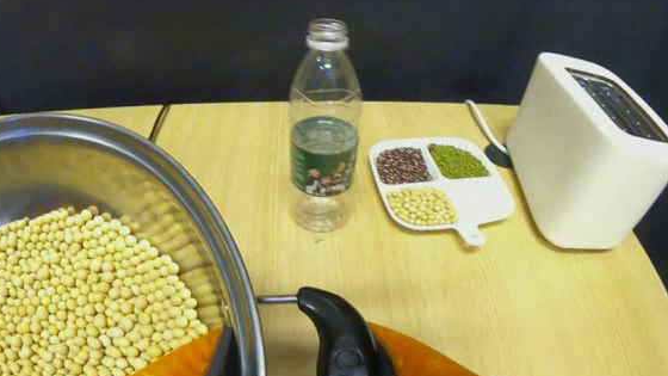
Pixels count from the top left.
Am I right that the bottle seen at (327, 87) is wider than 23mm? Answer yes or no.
yes
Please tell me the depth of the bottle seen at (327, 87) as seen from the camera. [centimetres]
26.1cm
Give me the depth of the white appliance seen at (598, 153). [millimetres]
239mm
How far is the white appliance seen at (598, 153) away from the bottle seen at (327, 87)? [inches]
9.2in
